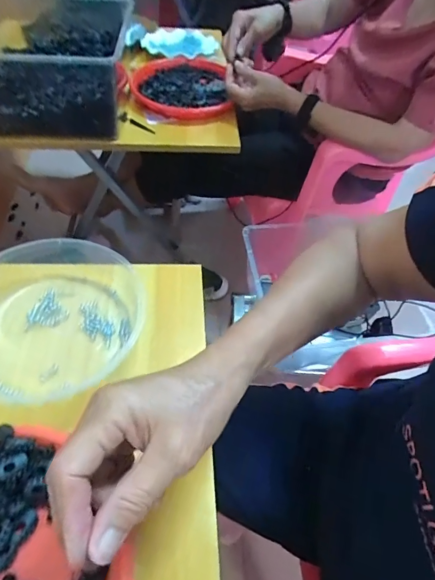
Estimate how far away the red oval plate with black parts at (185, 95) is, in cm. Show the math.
Endpoints: (130, 89), (224, 77)
Real span ≈ 20.8 cm
Apparent span = √((224 − 130)² + (89 − 77)²) = 95 px
Focal length ≈ 370 px
Depth = focal length × real span / apparent span = 370 × 20.8 / 95 = 81.0 cm
